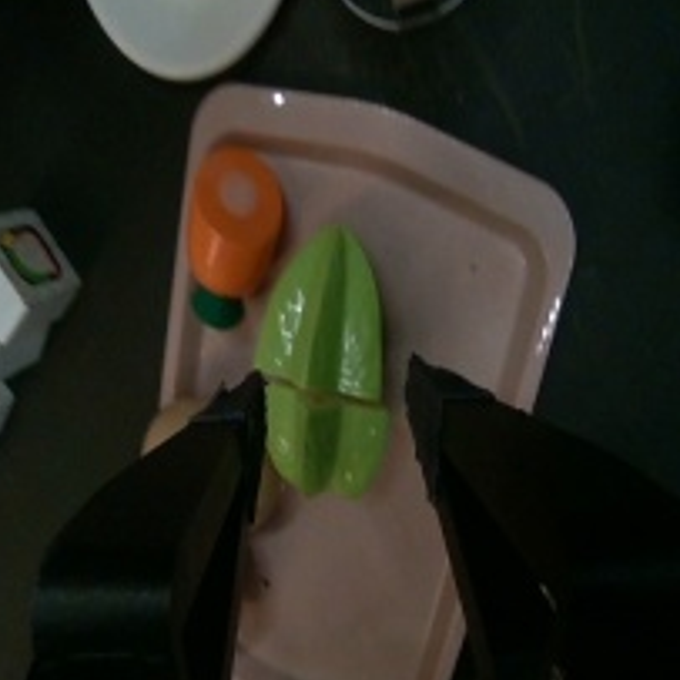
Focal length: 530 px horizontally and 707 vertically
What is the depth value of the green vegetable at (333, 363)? 8.9in.
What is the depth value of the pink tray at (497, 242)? 9.2in.
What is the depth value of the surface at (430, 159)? 8.9in.
